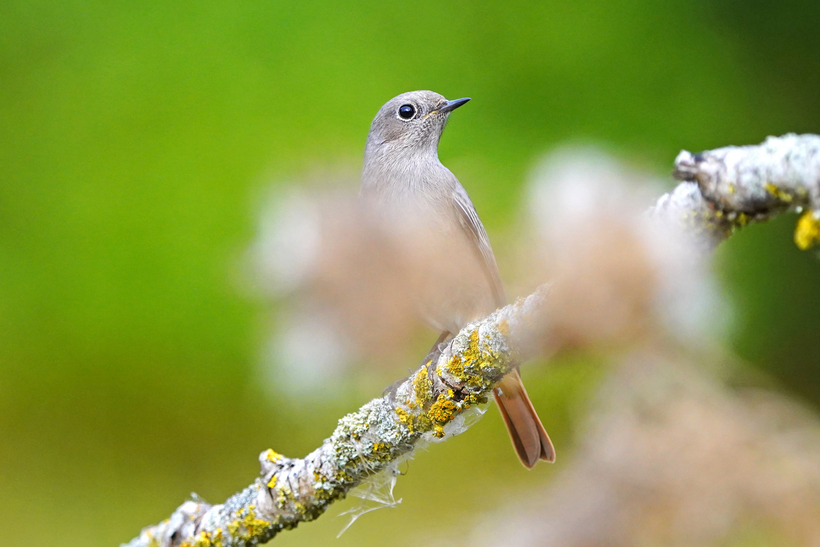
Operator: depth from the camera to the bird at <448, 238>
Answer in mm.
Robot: 281 mm
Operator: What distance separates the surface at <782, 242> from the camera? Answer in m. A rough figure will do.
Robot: 0.41 m
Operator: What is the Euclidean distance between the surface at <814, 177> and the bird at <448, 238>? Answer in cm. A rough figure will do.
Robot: 15 cm
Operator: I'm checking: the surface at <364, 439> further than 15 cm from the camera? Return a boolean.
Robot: true
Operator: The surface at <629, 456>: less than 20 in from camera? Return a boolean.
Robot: true
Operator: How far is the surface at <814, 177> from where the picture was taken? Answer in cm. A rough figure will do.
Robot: 15 cm
